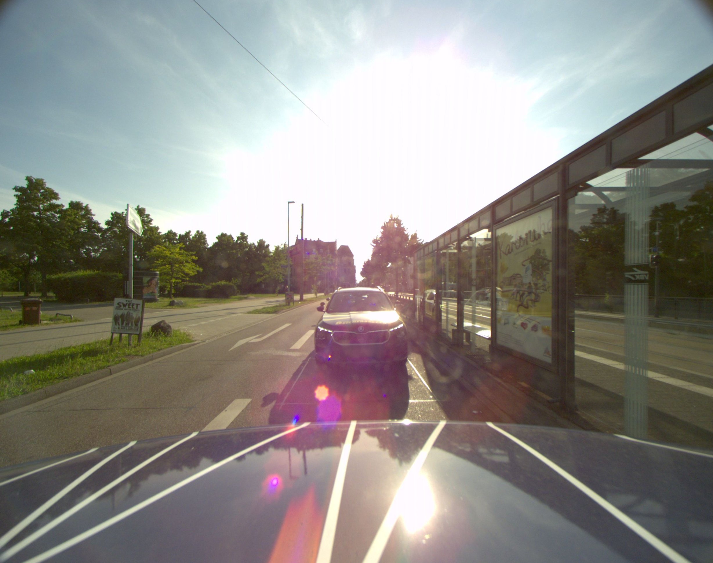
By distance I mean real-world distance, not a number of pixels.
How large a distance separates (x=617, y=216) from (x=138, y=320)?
31.8ft

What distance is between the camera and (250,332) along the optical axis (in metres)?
10.3

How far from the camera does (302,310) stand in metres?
19.3

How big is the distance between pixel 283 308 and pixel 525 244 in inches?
703

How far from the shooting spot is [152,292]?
846 inches

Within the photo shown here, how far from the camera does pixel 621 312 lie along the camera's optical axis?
13883mm

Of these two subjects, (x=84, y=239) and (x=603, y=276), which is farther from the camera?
(x=84, y=239)

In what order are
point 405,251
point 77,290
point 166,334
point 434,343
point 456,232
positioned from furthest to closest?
point 77,290 → point 405,251 → point 166,334 → point 434,343 → point 456,232

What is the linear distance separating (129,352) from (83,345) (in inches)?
74.3

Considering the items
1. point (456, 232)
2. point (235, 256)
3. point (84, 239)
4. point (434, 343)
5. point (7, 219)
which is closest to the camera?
point (456, 232)

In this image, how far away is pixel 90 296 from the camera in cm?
2214

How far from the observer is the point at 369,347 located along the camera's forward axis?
4350 millimetres

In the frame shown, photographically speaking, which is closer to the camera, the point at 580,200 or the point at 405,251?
the point at 580,200

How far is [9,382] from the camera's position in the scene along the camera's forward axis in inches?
170

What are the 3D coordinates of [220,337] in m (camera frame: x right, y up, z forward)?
(-4.75, -1.95, 9.11)

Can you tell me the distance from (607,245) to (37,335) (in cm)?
5455

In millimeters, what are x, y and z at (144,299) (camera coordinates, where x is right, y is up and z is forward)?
(-17057, -1462, 21089)

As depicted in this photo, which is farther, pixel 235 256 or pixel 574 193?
pixel 235 256

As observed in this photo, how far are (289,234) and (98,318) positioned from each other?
13.0 m

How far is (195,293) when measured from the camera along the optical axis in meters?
36.1

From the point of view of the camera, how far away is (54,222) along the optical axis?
1198 inches

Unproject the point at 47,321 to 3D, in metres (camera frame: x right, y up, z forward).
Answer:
(-12.51, -1.65, 10.52)

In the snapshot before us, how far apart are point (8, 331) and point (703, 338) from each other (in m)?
22.4
